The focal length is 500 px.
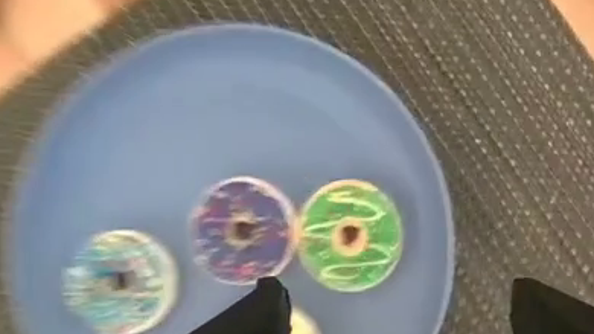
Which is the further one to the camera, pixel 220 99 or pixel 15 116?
pixel 15 116

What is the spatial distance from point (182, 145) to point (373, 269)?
10.4 cm

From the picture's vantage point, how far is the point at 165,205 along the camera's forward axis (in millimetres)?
238

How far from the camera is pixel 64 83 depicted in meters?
0.26

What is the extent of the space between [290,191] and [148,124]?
72 mm

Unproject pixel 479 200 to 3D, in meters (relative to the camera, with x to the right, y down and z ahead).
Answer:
(0.086, 0.016, 0.225)

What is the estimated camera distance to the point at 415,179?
0.689ft

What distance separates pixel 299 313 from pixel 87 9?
17.9cm

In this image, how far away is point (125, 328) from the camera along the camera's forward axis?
0.23 metres

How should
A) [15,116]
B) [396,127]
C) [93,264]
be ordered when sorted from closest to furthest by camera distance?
1. [396,127]
2. [93,264]
3. [15,116]

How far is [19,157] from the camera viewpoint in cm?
25.9

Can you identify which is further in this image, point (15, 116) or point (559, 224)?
point (15, 116)

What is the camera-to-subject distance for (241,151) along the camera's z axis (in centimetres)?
23.4

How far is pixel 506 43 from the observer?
22.9cm

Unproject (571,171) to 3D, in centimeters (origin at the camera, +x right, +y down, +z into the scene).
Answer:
(12.8, 0.2, 21.8)

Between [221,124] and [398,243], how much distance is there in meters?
0.10

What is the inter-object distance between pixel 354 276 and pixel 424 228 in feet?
0.12

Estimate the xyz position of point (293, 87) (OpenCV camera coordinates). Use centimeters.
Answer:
(-0.1, -3.5, 22.8)

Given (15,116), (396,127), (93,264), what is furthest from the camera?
(15,116)

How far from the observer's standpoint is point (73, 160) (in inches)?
9.30

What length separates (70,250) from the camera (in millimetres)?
238

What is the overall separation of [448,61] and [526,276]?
10.7 centimetres

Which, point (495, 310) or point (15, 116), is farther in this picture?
point (15, 116)
